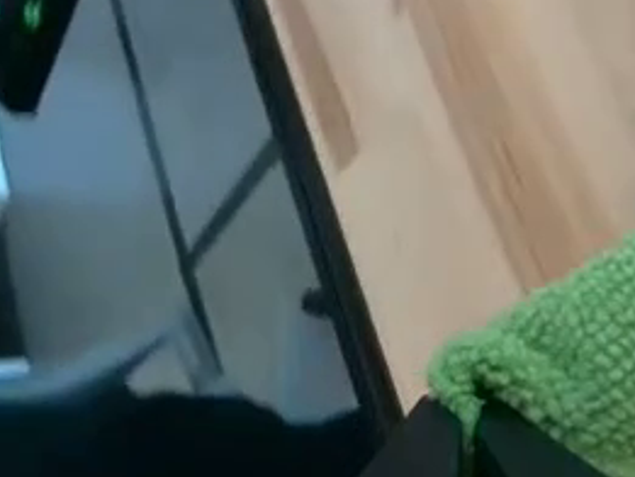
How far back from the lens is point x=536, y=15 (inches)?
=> 8.0
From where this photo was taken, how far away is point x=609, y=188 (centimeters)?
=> 18.5
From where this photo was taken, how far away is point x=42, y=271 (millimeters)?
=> 2882
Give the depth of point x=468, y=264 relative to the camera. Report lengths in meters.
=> 0.224
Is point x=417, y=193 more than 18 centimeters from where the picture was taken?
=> yes
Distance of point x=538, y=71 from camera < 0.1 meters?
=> no
